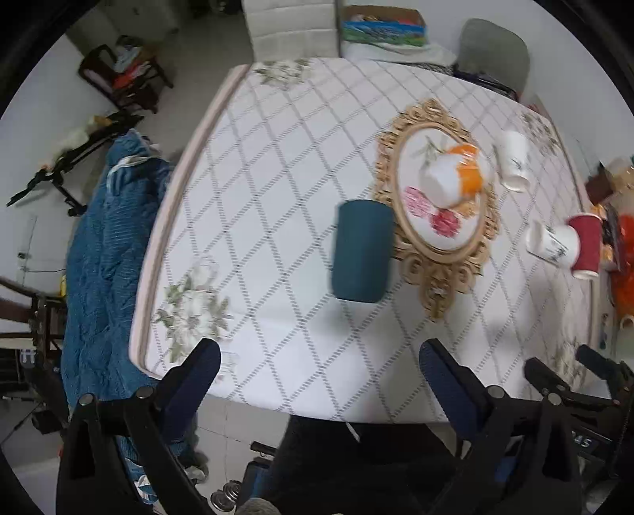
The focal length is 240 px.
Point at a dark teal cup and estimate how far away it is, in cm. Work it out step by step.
Position in the image: (364, 244)
Endpoints: (358, 301), (368, 200)
Apparent size = √((368 - 358)² + (301 - 200)²) = 101 px
Physical size ≈ 10.8 cm
Depth = focal length × physical size / apparent size = 240 × 10.8 / 101 = 25.7 cm
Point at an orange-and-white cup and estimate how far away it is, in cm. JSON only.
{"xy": [454, 178], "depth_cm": 25.1}
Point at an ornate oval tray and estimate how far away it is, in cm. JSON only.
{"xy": [441, 247], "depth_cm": 30.1}
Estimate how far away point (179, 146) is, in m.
1.277
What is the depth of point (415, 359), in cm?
27.5
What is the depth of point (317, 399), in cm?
27.4
